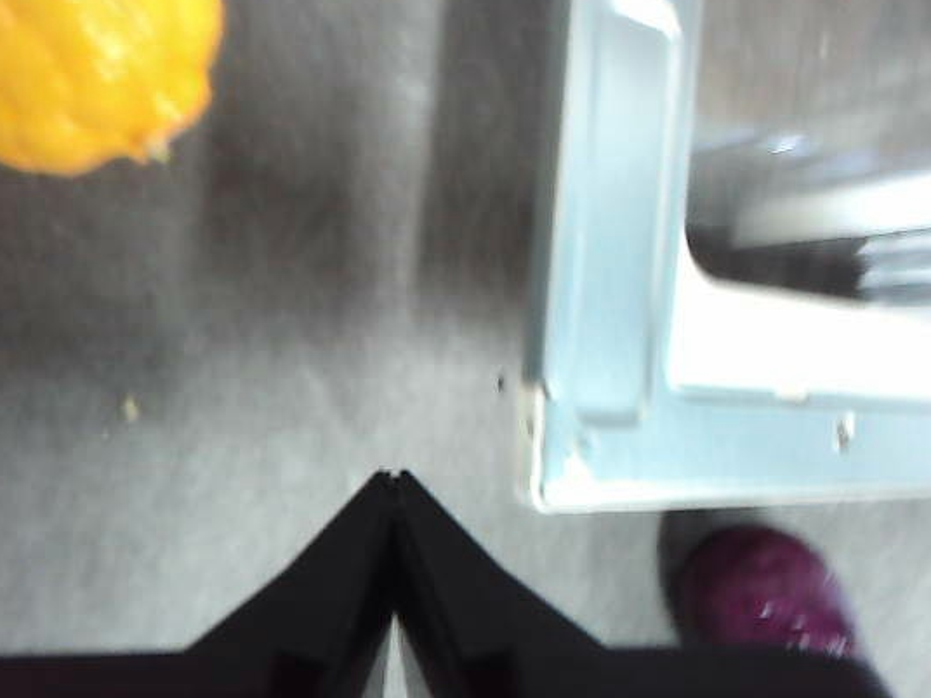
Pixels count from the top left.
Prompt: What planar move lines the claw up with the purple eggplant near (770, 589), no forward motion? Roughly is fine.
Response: Right 92mm / down 55mm.

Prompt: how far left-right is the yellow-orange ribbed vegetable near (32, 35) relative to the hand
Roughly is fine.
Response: Left 47mm.

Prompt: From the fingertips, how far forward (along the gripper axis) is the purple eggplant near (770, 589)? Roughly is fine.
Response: 56mm.

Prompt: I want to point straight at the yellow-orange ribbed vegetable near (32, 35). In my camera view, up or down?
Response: Up.

